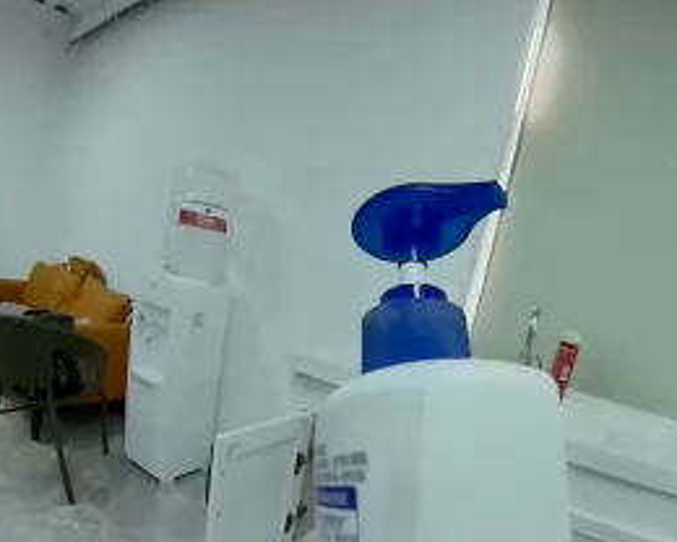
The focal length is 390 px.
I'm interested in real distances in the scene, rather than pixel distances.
Distance, pixel <493, 58> to pixel <131, 287>?
206 centimetres
Give an estimate of the distance between pixel <511, 214> and pixel <649, 287>.
55 centimetres
Work out how much farther pixel <131, 287> lies from the camera than pixel <433, 300> does.
208 centimetres
how far away is pixel <511, 214> from the camera in this shot
137 centimetres
Tell me if pixel <649, 287> is beyond 46 centimetres from the camera.
Yep
